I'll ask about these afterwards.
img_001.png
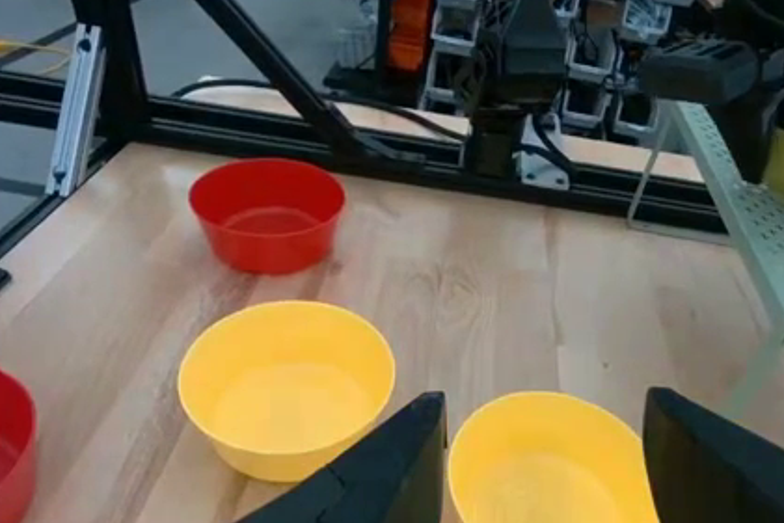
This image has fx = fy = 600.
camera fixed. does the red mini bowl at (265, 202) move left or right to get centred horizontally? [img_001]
right
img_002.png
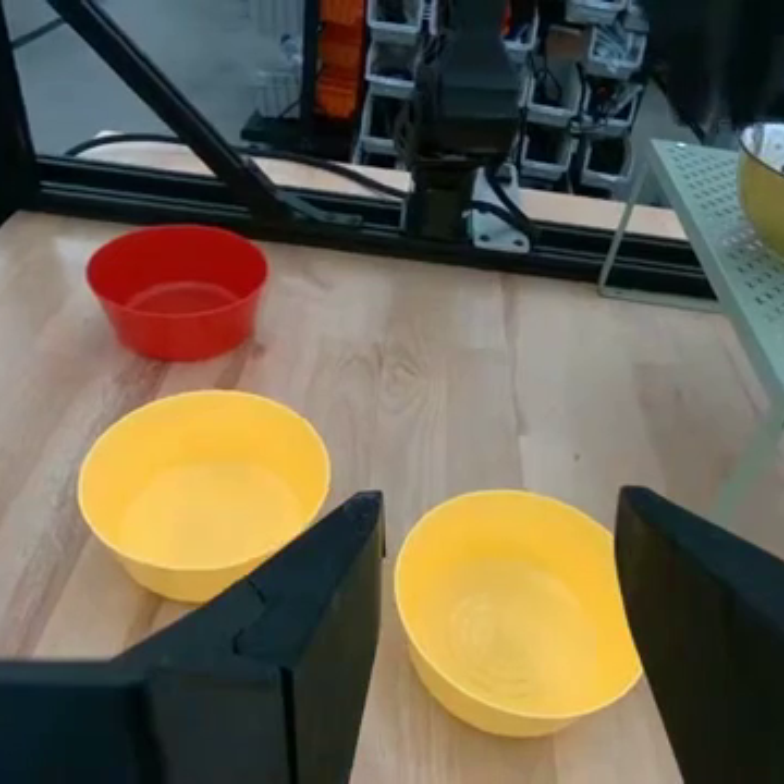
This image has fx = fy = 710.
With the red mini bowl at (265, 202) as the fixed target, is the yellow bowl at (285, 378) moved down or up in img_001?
up
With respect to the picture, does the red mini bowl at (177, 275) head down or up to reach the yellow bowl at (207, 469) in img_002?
down
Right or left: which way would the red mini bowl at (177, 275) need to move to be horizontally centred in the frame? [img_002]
right
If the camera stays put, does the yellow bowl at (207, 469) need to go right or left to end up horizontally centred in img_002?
right
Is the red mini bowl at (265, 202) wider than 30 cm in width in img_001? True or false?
False.
